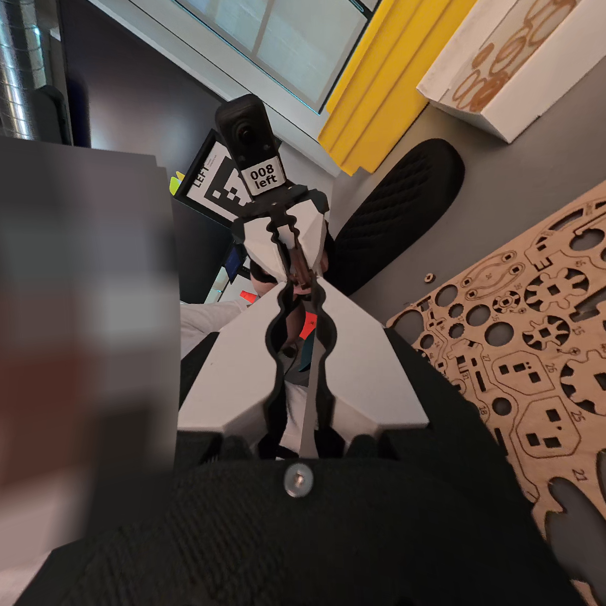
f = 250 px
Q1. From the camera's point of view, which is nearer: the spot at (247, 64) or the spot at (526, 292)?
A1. Going with the spot at (526, 292).

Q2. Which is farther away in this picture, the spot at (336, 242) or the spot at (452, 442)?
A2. The spot at (336, 242).

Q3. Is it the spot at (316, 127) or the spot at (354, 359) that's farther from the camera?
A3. The spot at (316, 127), I'd say.

